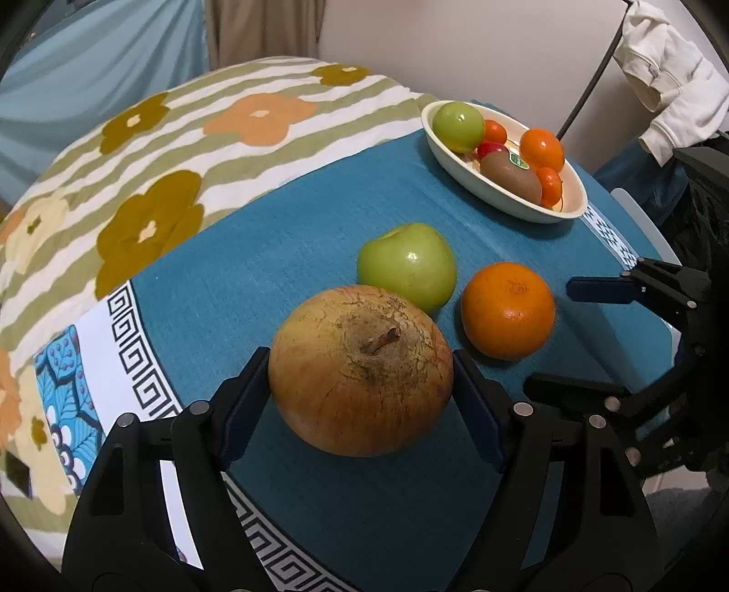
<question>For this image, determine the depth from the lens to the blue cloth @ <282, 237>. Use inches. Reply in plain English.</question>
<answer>In camera coordinates, the blue cloth @ <282, 237> has a depth of 7.3 in.</answer>
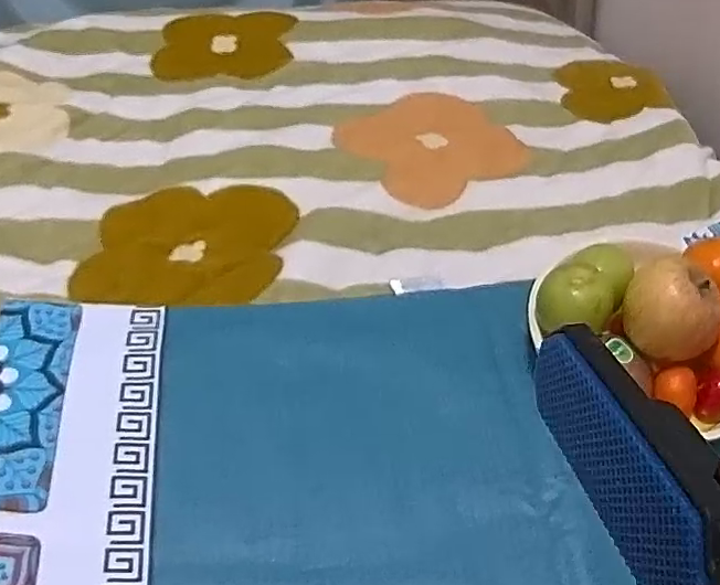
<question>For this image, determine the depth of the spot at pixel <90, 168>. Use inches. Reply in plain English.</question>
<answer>In camera coordinates, the spot at pixel <90, 168> has a depth of 36.0 in.</answer>
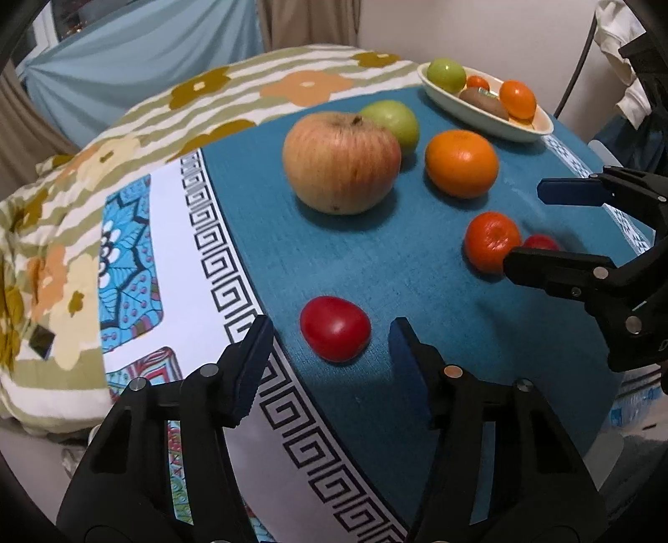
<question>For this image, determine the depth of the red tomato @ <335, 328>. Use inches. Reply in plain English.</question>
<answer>In camera coordinates, the red tomato @ <335, 328> has a depth of 4.4 in.</answer>
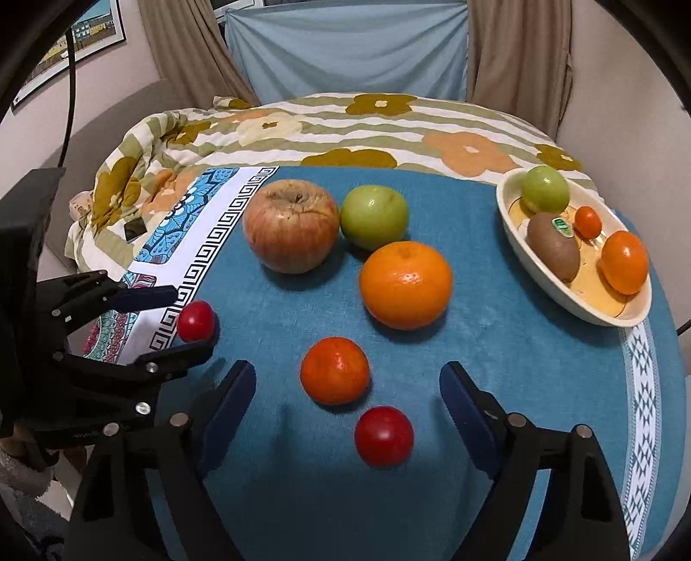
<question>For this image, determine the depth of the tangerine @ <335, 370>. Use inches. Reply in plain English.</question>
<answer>In camera coordinates, the tangerine @ <335, 370> has a depth of 5.2 in.</answer>
